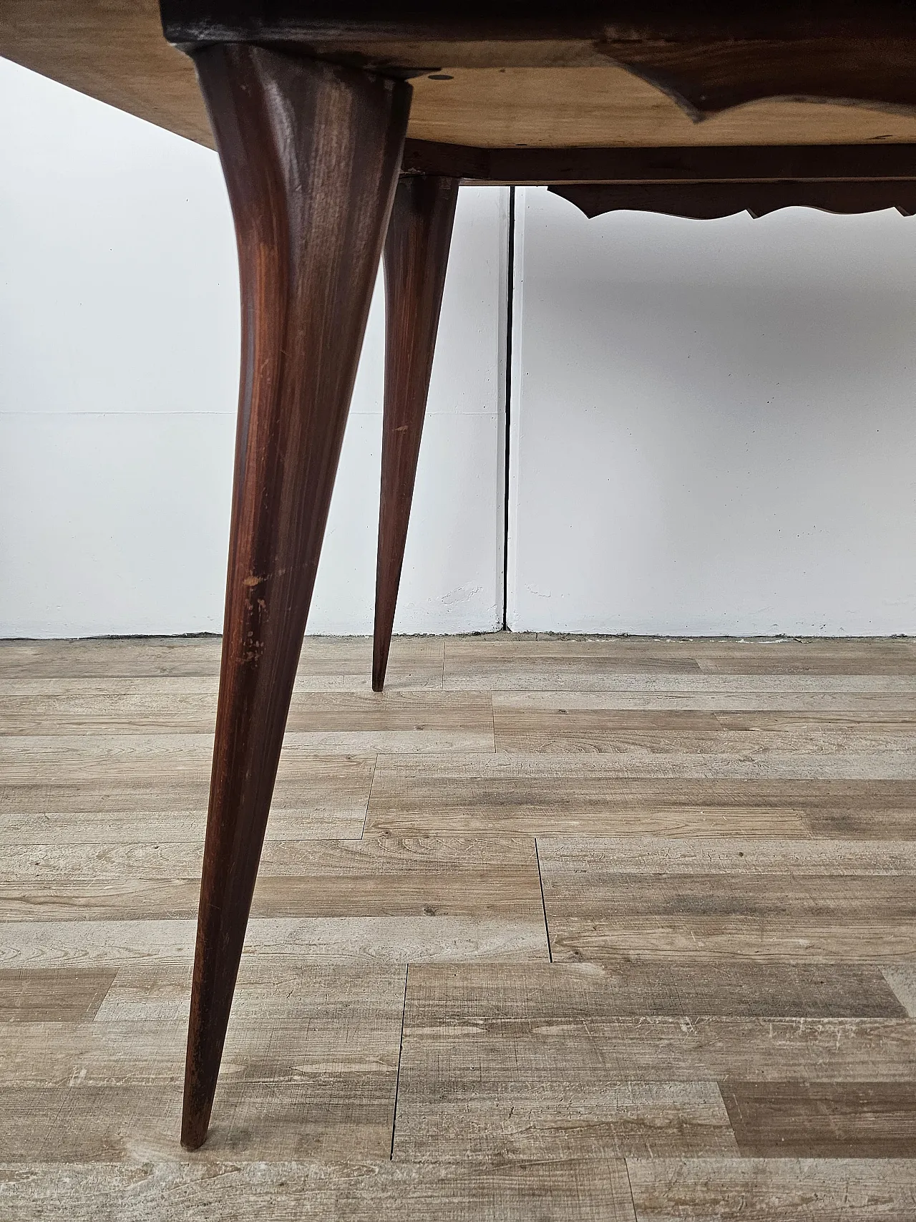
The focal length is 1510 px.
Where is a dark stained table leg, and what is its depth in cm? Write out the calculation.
Pixel: (285, 437)
Endpoints: (191, 1147), (319, 70)
Apparent size = √((319 - 191)² + (1147 - 70)²) = 1085 px
Actual size ≈ 67.0 cm
Depth = focal length · actual size / apparent size = 1510 · 67.0 / 1085 = 93.2 cm
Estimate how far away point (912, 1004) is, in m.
1.129
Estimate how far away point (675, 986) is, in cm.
115.2
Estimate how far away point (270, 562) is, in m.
0.931
